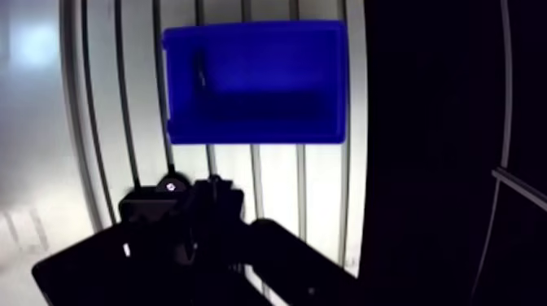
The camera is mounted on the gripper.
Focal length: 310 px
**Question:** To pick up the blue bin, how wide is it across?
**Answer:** approximately 101 mm

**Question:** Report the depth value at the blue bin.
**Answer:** approximately 315 mm

